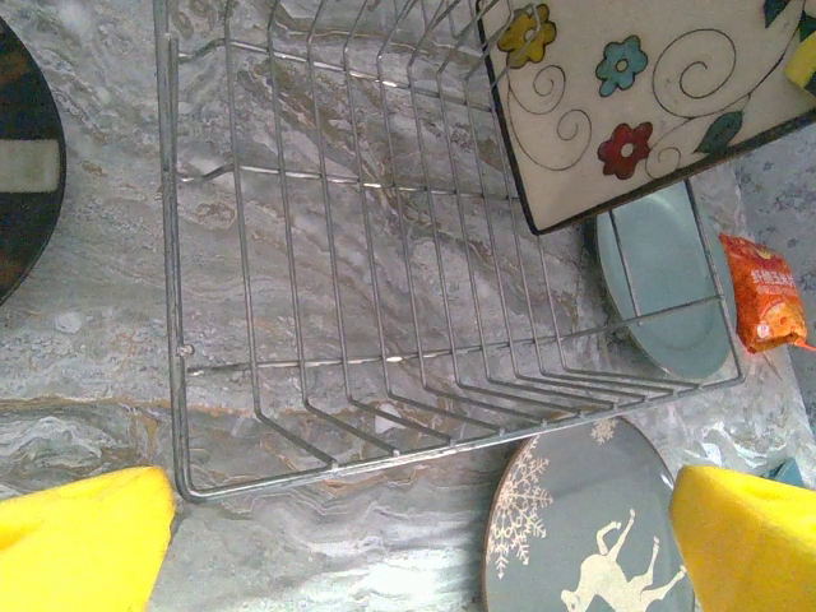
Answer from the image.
How far is the dark-brown-rimmed plate at x=18, y=166 from the tool's pointing line, up or down, in the wrist camera image?
1) 3 centimeters down
2) 3 centimeters up
Answer:
2)
How far is the greyish deer plate at x=588, y=524 from the tool's pointing line, up or down, in the wrist camera image?
1) 23 centimeters down
2) 23 centimeters up
Answer:
1)
What's the sideways correction so the jaws line up with the greyish deer plate at x=588, y=524?
1) 13 centimeters to the right
2) 13 centimeters to the left
Answer:
1)
If I wanted my jaws lined up with the dark-brown-rimmed plate at x=18, y=166, how far would I slide sideways?
1) 18 centimeters to the right
2) 18 centimeters to the left
Answer:
2)
Could you estimate how far the dark-brown-rimmed plate at x=18, y=166 is from the camera?
1) 22 centimeters
2) 11 centimeters
Answer:
1)
How far does the camera sit from the greyish deer plate at x=588, y=524?
1) 17 centimeters
2) 8 centimeters
3) 37 centimeters
Answer:
3)
